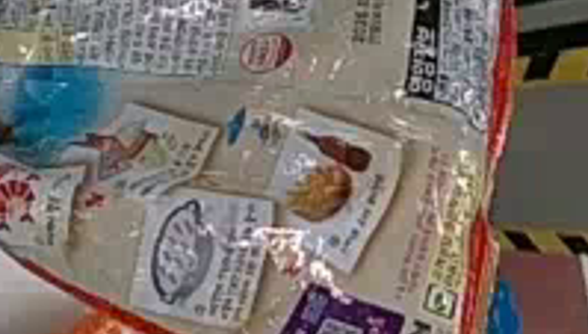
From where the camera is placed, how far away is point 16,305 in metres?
0.368

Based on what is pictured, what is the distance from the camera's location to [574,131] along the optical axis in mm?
2123

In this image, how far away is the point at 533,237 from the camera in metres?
2.348

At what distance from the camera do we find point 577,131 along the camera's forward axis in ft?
6.954

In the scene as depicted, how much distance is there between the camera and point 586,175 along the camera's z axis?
215.5 centimetres

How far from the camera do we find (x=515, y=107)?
220.3 cm
